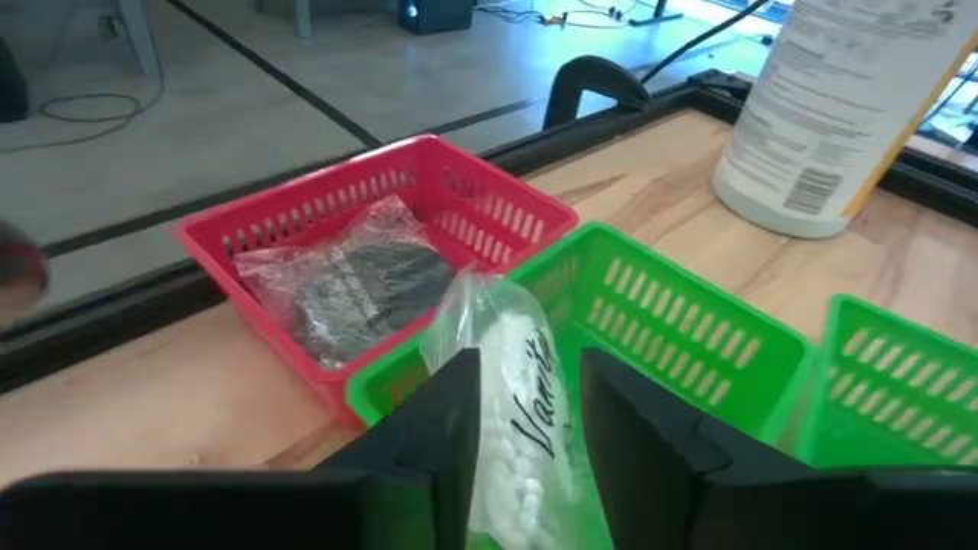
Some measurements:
Robot self-check: advance 9in in gripper direction; still short of the green basket near (902, 399)? nope
Give me the fingertip distance to the red basket near (491, 219). [inches] Leave out the unit. 7.3
What direction, left or right, puts the gripper in line with the green basket near (902, 399)? right
Where is the green basket near (902, 399) vertically relative to where my hand is pointing, in the wrist camera image, in inches? Leave out the unit. Positive means up. -3.0
